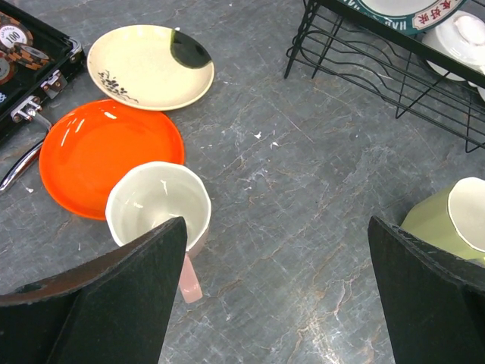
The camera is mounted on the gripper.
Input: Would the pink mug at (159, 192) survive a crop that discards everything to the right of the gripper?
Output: Yes
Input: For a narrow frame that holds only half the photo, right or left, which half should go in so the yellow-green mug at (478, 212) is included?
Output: Right
